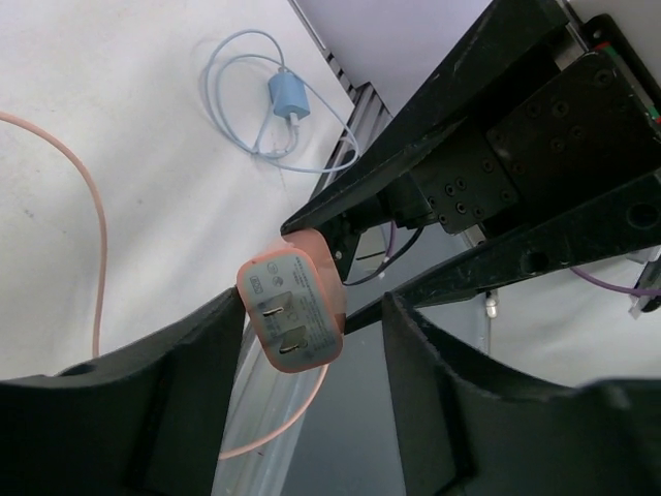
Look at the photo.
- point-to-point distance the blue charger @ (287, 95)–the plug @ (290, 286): 37.9 centimeters
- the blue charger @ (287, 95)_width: 4.1 centimeters
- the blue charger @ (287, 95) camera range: 45.9 centimeters
